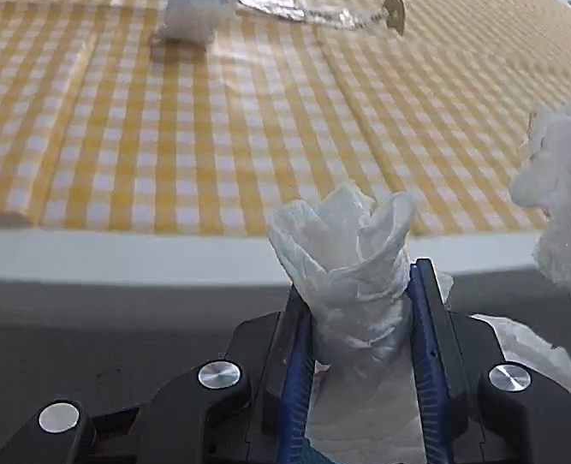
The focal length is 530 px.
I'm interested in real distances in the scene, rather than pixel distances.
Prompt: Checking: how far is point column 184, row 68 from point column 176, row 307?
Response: Estimated: 20.0 centimetres.

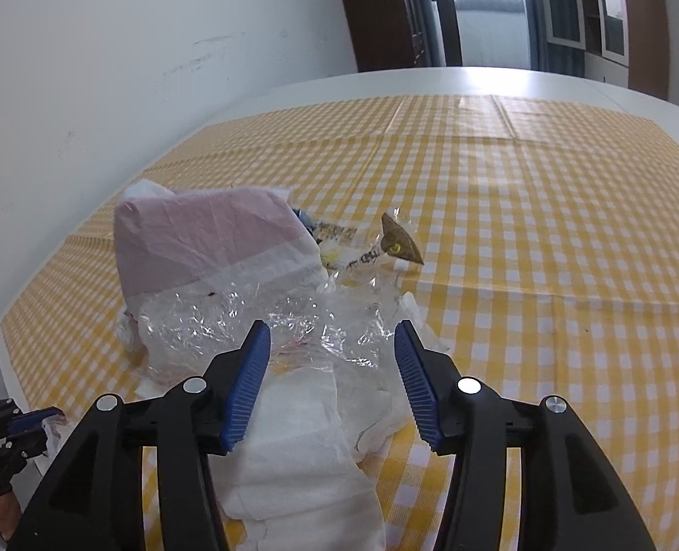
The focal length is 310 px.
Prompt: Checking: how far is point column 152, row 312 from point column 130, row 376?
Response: Estimated: 11.5 centimetres.

